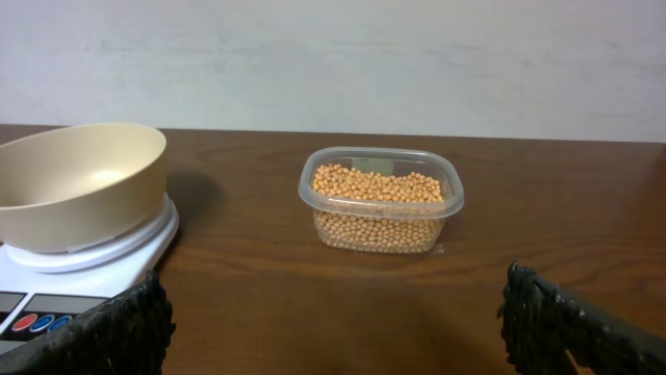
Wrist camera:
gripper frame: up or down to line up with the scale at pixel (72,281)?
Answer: down
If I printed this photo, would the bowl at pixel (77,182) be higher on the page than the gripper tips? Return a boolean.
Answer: true
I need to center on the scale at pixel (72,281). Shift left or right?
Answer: left
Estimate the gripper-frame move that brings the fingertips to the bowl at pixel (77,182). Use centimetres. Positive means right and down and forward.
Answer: [-28.2, 8.0, 26.5]
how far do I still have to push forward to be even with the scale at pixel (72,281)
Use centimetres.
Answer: 15.2
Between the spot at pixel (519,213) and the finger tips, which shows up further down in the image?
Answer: the finger tips
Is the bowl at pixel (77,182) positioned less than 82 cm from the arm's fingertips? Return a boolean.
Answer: true
